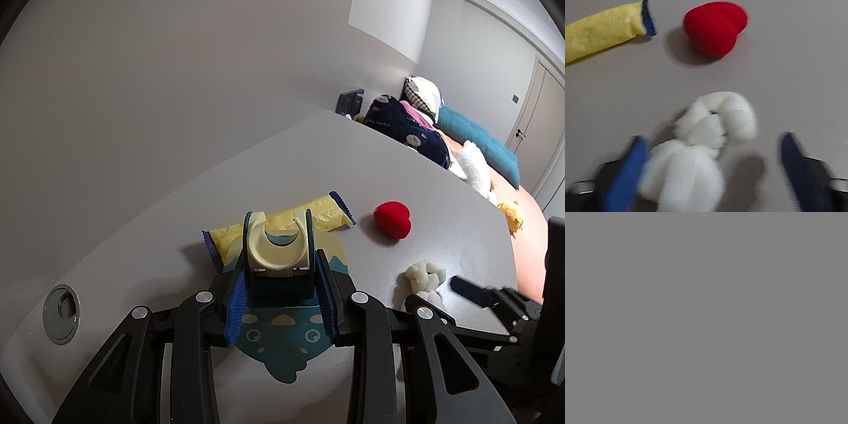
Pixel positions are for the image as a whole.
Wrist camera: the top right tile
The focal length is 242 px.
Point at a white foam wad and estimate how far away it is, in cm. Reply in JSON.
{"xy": [697, 167], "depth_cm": 10.3}
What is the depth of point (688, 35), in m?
0.172
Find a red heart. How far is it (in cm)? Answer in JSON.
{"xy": [715, 28], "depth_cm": 16.0}
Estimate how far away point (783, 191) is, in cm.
11.5
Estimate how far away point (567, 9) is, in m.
0.238
